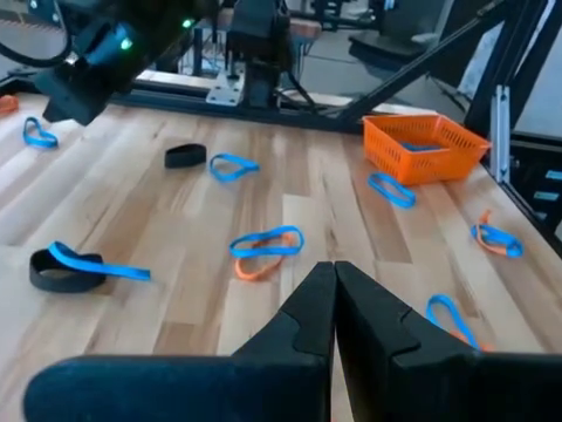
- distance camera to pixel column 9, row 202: 37.8 centimeters
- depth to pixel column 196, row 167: 47.4 centimeters
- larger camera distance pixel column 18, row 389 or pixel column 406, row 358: pixel column 18, row 389
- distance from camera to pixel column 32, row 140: 47.1 centimeters
